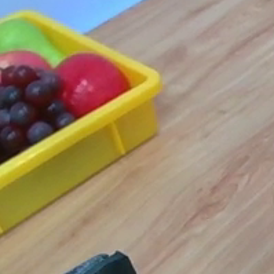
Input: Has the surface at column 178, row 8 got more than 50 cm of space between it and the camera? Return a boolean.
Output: true
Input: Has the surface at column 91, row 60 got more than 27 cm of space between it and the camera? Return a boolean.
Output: true
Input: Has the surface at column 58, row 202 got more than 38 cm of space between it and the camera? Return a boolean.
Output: true
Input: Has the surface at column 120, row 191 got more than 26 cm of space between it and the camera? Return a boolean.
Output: true
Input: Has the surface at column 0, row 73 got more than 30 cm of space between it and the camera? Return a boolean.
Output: true
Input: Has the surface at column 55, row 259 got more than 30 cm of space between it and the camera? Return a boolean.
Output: true
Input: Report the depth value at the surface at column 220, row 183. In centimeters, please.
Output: approximately 51.6 cm
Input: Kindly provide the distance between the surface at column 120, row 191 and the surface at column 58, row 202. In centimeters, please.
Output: approximately 5.4 cm
